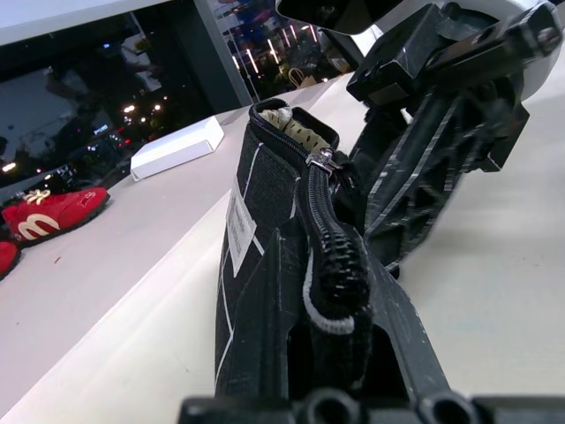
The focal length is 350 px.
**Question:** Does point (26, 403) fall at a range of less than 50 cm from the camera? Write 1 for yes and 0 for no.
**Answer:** 1

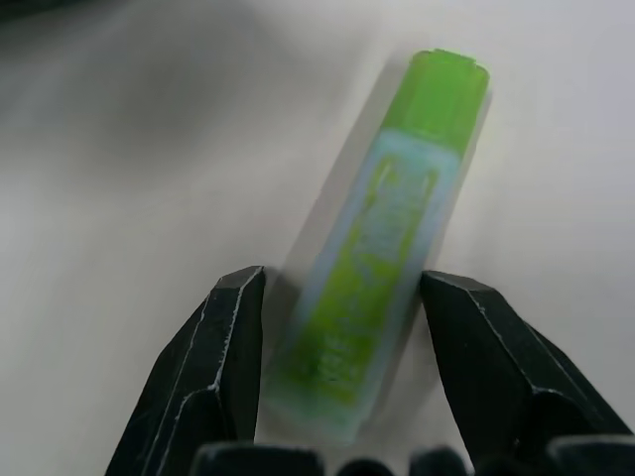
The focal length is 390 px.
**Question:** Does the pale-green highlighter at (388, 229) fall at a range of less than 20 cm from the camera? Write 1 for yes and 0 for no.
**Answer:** 1

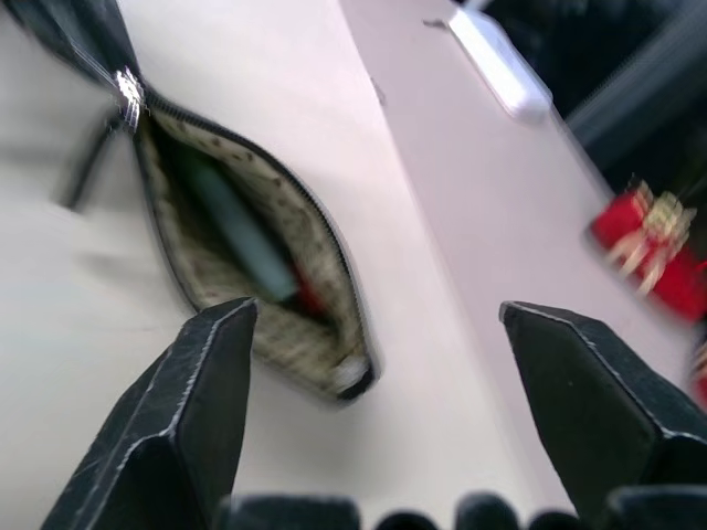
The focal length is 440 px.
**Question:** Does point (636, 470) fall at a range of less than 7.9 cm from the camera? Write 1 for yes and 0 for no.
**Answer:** 1

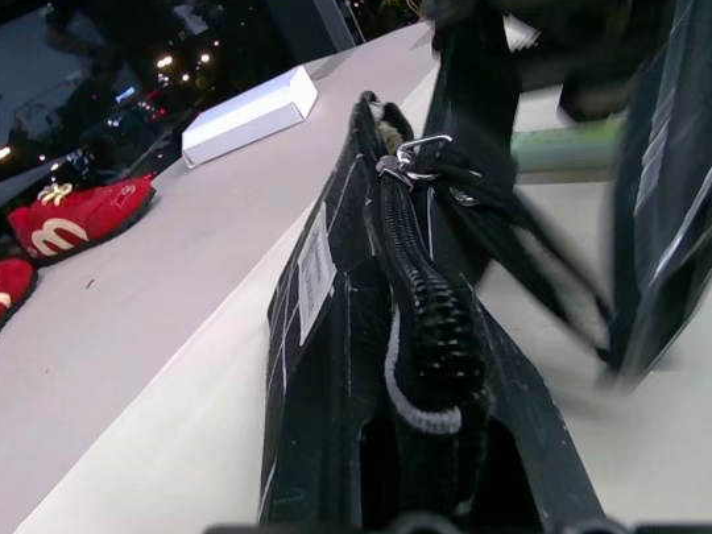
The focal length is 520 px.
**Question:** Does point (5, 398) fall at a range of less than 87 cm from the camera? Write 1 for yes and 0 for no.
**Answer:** 1

